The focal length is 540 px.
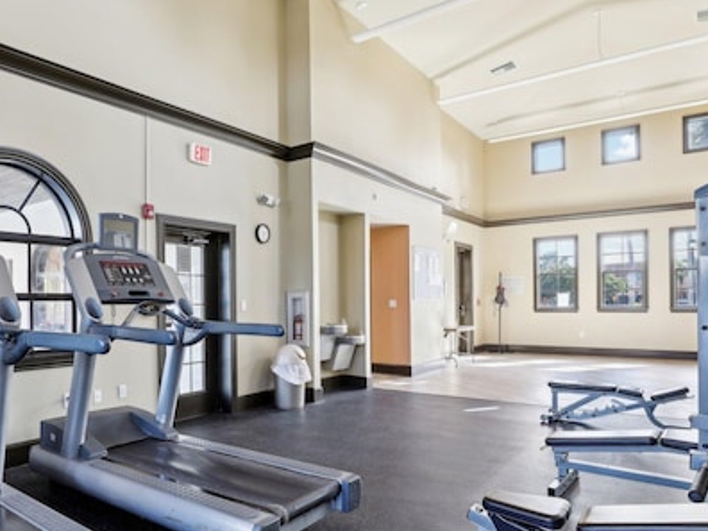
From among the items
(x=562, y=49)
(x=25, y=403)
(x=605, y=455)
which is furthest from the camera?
(x=562, y=49)

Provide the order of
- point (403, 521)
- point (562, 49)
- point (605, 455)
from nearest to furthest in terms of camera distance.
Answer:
point (403, 521)
point (605, 455)
point (562, 49)

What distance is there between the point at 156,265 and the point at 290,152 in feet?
11.4

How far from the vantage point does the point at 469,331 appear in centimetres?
1199

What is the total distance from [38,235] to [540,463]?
4384 millimetres

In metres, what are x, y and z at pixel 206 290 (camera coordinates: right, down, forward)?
(-1.68, 0.29, 5.95)

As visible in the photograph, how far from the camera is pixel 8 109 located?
154 inches

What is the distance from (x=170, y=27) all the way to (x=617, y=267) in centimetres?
1012

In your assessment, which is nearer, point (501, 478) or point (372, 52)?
point (501, 478)

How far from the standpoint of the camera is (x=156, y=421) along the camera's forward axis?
12.6 ft

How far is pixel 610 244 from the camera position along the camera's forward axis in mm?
12217

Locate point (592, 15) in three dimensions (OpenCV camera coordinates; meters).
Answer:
(3.15, -3.36, 8.28)

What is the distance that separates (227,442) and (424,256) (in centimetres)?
560

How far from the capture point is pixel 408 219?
29.6 feet

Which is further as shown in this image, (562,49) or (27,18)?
(562,49)

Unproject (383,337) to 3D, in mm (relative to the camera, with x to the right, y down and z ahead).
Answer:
(449, 1211, 9132)

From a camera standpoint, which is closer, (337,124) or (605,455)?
(605,455)

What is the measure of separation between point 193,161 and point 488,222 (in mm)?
9193

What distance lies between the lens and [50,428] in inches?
135

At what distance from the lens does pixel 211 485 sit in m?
2.88

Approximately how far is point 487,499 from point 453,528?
3.49 ft

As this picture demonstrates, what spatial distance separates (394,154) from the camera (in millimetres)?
8776

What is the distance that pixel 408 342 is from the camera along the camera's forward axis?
8.87 meters
